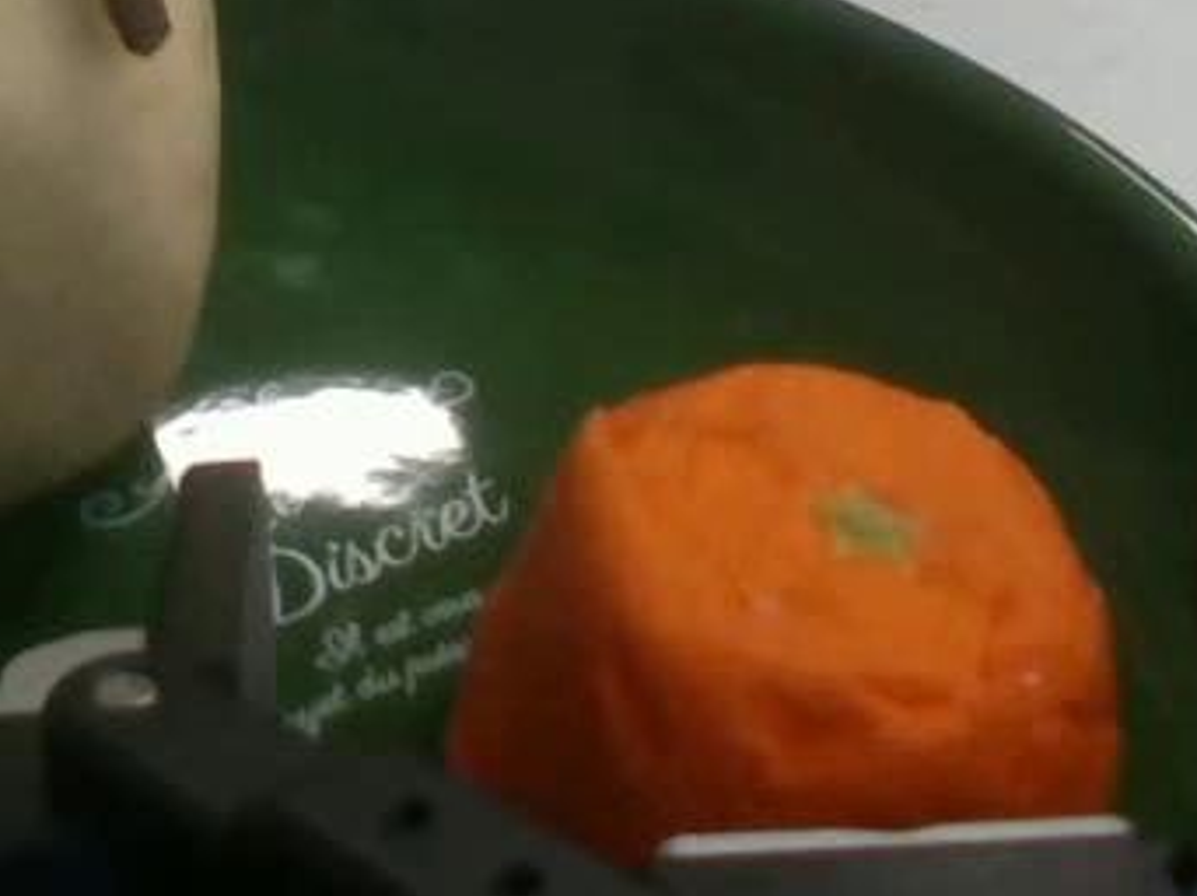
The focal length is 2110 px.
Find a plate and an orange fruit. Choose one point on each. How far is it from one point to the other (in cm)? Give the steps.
Plate: pixel (715, 176), depth ≈ 29.2 cm
Orange fruit: pixel (799, 603), depth ≈ 17.3 cm
Gap in the image plane ≈ 3.6 cm
Depth gap = 29.2 - 17.3 = 11.9 cm
Total distance = √(gap in the image plane² + depth gap²) = √(3.6² + 11.9²) = 12.4 cm
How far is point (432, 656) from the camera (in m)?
0.229
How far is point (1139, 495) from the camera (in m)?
0.244
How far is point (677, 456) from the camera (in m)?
0.188
